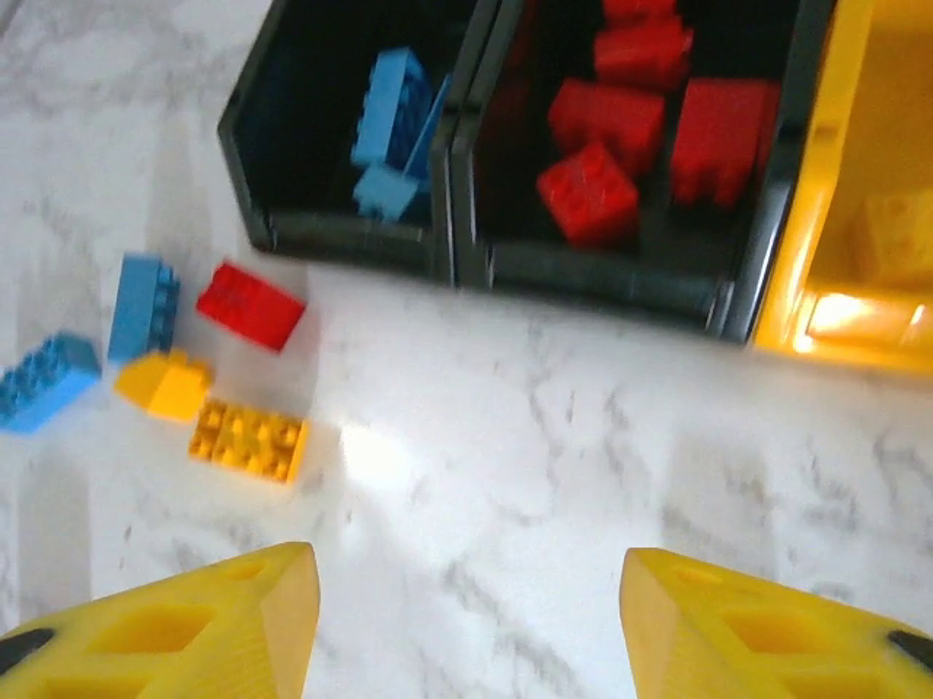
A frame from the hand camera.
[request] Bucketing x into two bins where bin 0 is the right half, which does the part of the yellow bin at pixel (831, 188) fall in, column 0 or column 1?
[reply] column 0
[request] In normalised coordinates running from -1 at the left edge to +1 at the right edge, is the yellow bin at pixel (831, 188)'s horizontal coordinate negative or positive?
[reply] positive
